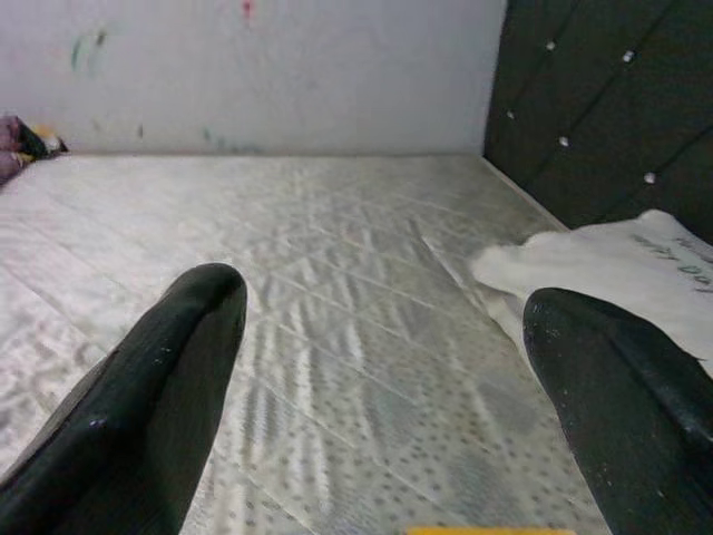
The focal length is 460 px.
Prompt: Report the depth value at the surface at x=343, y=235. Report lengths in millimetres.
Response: 921 millimetres.

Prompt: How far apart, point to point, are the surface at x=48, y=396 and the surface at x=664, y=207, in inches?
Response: Roughly 36.3 inches.

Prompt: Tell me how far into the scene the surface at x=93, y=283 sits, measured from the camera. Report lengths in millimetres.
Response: About 741 millimetres from the camera.

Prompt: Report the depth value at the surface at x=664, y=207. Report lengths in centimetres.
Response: It's roughly 72.8 centimetres from the lens.

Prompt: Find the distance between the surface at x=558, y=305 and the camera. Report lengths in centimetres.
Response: About 9.1 centimetres.

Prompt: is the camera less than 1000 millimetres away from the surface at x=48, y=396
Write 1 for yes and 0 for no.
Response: 1

